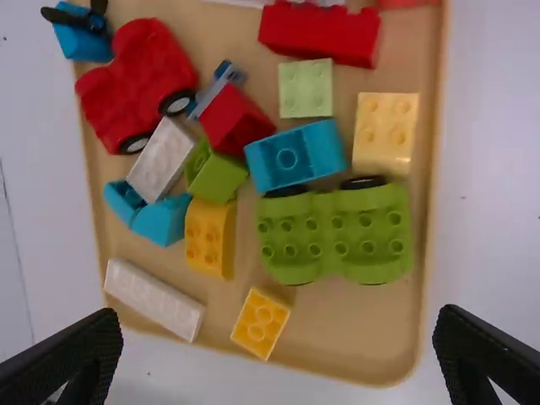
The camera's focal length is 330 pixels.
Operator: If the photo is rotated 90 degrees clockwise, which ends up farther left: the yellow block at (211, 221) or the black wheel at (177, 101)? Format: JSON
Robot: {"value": "the yellow block"}
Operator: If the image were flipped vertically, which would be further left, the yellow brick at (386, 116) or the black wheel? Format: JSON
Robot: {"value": "the black wheel"}
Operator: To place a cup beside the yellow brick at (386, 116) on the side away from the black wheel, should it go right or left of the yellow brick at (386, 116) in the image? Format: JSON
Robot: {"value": "right"}
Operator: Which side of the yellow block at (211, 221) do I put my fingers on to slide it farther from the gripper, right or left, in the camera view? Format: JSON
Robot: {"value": "right"}
